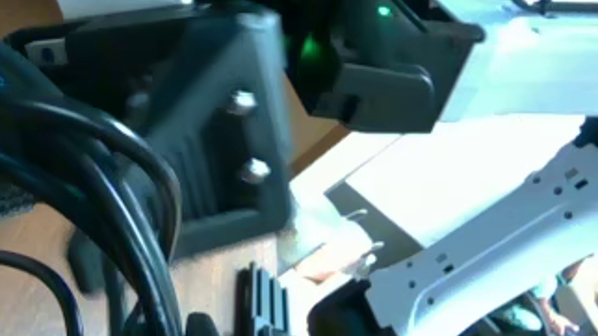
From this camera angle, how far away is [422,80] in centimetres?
27.7

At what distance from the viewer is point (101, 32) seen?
0.18 metres

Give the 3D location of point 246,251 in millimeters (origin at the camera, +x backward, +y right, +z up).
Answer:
(-773, -69, -105)

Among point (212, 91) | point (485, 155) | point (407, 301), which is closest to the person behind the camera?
point (212, 91)

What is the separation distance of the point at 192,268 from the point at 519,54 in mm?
440

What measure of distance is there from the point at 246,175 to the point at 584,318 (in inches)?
124.12

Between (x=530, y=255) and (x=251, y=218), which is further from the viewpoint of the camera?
(x=530, y=255)

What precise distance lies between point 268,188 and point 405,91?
0.398 ft

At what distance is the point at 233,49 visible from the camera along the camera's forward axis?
15.4cm

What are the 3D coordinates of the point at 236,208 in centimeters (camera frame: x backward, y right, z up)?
(-17.2, -1.8, -1.1)

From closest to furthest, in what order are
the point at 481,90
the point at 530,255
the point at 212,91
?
1. the point at 212,91
2. the point at 481,90
3. the point at 530,255

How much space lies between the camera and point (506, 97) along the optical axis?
32.4 cm

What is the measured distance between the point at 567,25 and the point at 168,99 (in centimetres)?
24.2

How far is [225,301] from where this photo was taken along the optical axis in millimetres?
659

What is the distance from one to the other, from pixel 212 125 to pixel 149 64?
3.5 centimetres

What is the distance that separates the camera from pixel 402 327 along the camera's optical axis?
18.75 inches

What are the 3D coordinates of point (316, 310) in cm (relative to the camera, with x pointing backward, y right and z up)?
(-52.6, 1.2, -11.9)

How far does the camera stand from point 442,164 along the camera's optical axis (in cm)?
267.3

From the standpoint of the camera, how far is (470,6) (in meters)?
0.31

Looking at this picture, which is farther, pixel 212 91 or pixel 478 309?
pixel 478 309

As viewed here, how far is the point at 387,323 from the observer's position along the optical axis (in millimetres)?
483

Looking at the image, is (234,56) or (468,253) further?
(468,253)

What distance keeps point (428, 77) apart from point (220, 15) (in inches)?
5.79
